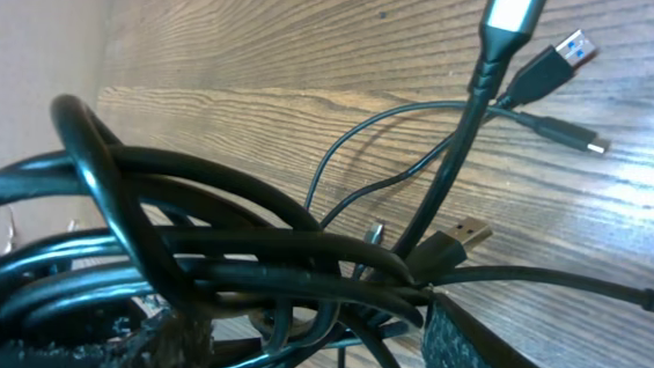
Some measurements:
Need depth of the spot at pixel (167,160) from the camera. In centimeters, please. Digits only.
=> 6.7
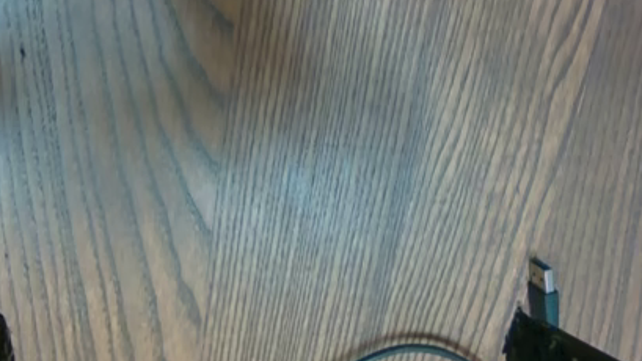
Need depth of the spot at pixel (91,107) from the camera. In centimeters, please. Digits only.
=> 20.9
